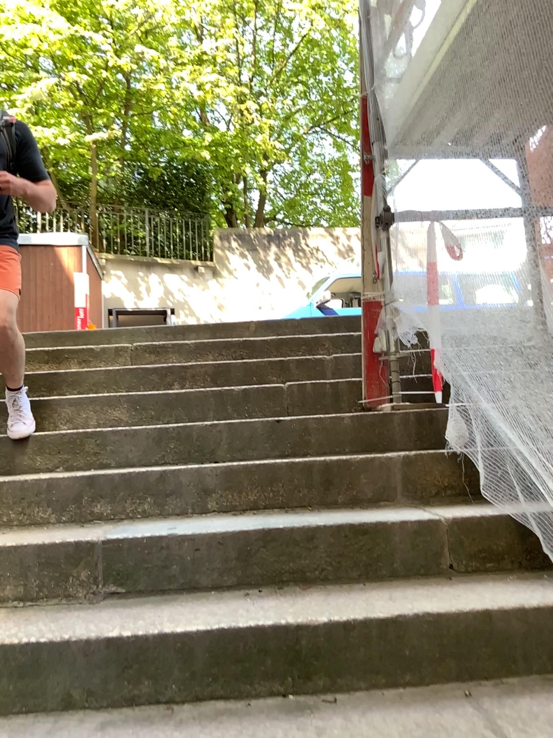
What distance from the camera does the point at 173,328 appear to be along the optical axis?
3.90 metres

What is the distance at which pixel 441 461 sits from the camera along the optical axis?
2.20 m

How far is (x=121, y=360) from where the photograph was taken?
11.1 ft

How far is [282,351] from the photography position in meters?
3.44

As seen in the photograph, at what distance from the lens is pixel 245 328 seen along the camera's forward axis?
390cm

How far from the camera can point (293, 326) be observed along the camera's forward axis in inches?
153

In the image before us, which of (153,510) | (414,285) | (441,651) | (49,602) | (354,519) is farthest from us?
(414,285)

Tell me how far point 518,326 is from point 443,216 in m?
0.64

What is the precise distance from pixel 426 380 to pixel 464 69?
1.36m

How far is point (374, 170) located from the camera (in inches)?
115

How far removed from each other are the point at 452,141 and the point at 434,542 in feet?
4.27

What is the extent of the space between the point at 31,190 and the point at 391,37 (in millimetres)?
1686

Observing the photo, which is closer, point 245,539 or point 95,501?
point 245,539

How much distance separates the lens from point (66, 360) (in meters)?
3.32

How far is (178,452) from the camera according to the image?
7.99ft

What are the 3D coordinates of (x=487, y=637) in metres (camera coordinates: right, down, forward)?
(0.50, 0.65, 1.47)

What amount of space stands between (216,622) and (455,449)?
3.53 ft

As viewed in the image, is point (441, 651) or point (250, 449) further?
point (250, 449)

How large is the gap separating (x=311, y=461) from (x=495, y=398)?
0.73m

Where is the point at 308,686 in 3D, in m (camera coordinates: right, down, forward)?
(0.07, 0.75, 1.45)

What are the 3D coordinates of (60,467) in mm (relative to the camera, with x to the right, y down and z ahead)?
(-828, 381, 2352)

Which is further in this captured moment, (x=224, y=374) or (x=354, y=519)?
(x=224, y=374)

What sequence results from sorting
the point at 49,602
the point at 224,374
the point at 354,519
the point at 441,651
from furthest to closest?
the point at 224,374 > the point at 354,519 > the point at 49,602 > the point at 441,651
